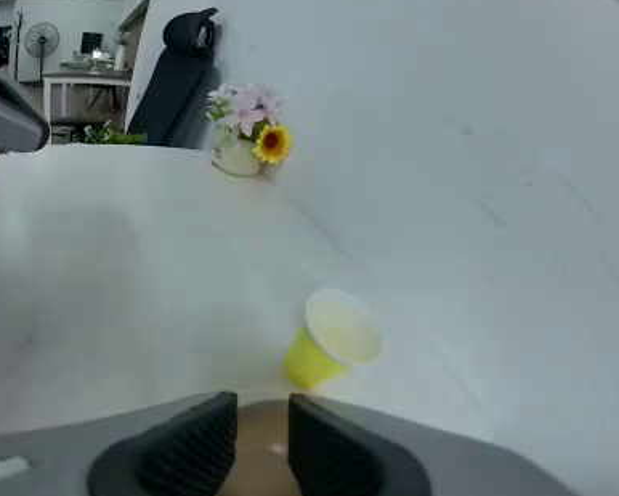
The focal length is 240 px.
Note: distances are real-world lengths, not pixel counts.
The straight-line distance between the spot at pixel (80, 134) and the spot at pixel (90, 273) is 92.9cm.
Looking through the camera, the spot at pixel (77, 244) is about 20.2cm away.
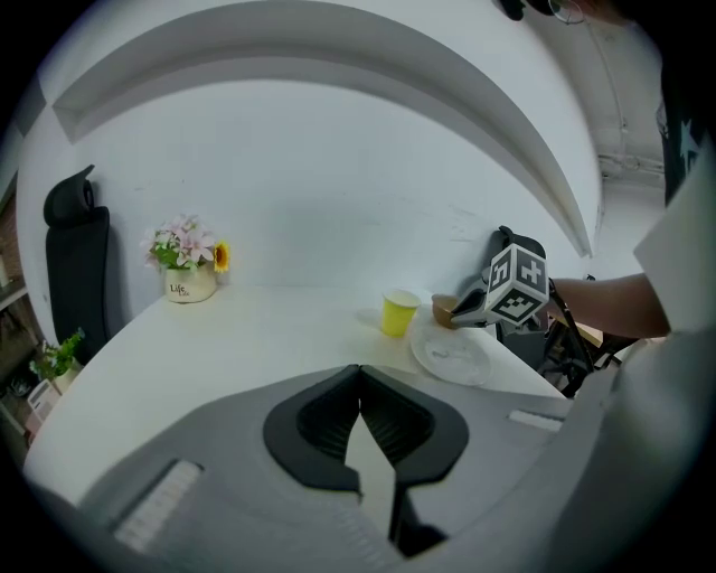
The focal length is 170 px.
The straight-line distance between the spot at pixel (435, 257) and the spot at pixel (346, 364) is 49.4cm.
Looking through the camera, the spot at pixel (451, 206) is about 51.1cm away.
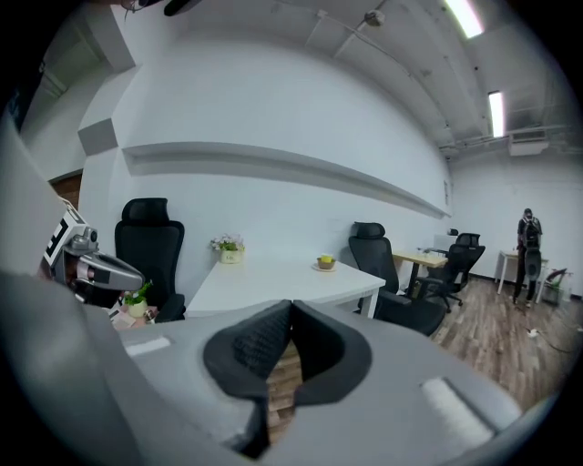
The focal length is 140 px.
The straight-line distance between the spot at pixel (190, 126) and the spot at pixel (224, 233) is 74.1cm.
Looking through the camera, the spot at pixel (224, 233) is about 87.8cm away.
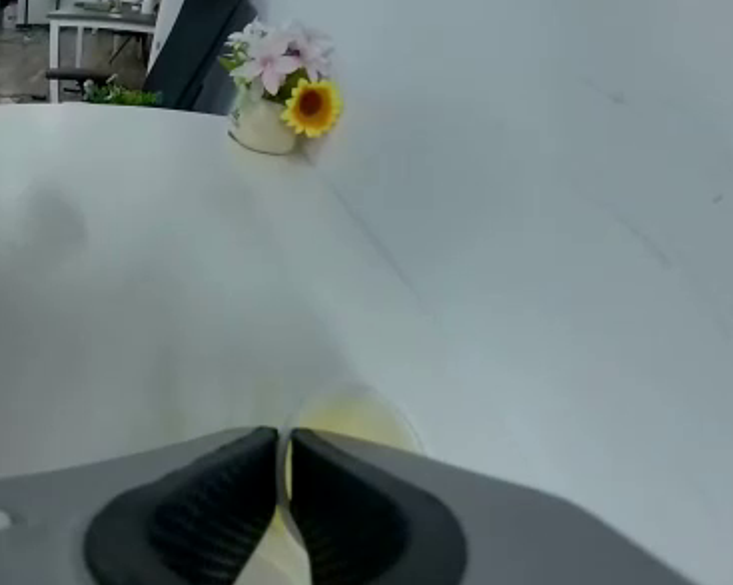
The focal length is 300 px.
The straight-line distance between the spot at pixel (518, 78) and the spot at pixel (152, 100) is 91.0cm.
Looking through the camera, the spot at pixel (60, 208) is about 18.0cm away.
